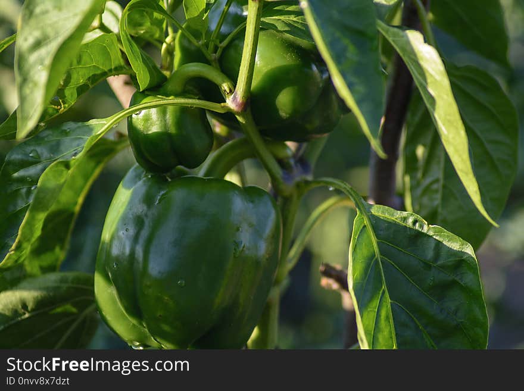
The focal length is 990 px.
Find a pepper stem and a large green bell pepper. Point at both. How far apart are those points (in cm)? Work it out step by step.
Pepper stem: at (193, 73), depth: about 45.6 cm
Large green bell pepper: at (186, 260), depth: about 46.7 cm
Offset across the image: about 8.7 cm
Depth offset = 46.7 - 45.6 = 1.1 cm
Straight-line distance = sqrt(offset across the image^2 + depth offset^2) = sqrt(8.7^2 + 1.1^2) = 8.8 cm
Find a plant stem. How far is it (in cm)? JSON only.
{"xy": [287, 230], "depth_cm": 51.8}
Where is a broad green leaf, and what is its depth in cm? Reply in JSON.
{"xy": [437, 103], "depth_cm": 39.1}
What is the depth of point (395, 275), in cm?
46.6
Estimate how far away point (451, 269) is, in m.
0.463
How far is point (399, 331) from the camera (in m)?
0.456
